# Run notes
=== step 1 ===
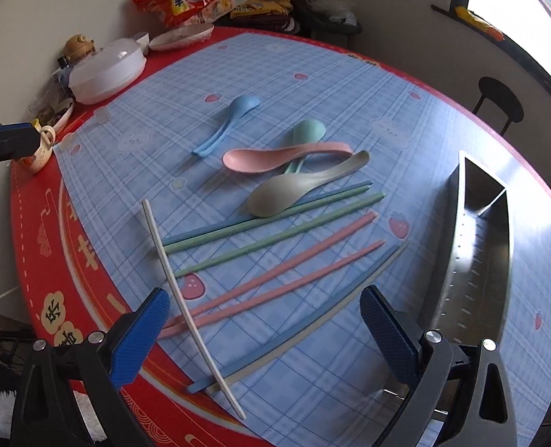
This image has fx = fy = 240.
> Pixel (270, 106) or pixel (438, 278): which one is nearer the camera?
pixel (438, 278)
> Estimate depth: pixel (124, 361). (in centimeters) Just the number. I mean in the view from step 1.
6.1
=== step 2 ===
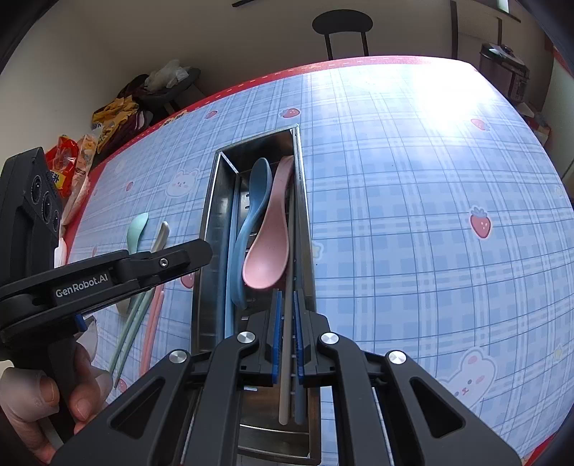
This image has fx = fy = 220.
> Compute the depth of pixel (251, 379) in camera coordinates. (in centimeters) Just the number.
6.6
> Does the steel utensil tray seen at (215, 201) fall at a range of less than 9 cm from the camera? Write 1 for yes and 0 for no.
0
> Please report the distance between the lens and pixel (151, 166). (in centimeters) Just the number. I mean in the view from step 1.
25.7
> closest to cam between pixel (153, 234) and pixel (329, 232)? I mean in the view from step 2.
pixel (329, 232)
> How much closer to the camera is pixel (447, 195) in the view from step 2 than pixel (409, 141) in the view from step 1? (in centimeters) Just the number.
11.7
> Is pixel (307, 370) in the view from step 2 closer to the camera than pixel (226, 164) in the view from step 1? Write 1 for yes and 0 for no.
1
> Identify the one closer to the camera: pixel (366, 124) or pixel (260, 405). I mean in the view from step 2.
pixel (260, 405)
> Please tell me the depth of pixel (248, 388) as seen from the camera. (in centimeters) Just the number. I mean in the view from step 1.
14.9
